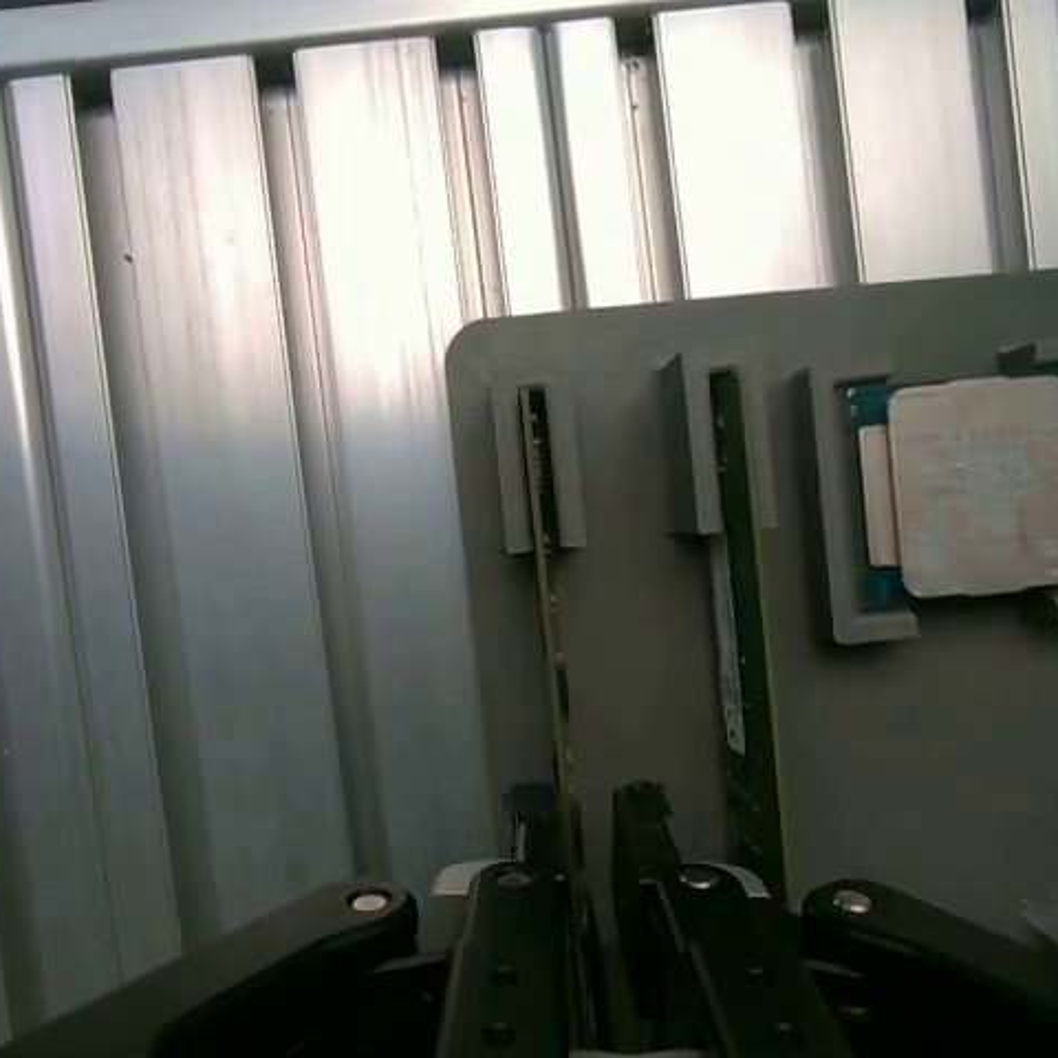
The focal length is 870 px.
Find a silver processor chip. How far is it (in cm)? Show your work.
Location: (990, 457)
Endpoints: (976, 381), (1005, 592)
Size in the image = sqrt((1005 - 976)^2 + (592 - 381)^2) = 213 px
Real size ≈ 4.3 cm
Distance = focal length * real size / size in the image = 870 * 4.3 / 213 = 17.6 cm
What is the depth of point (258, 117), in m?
0.192
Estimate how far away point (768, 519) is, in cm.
16.3
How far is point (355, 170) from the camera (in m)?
0.191
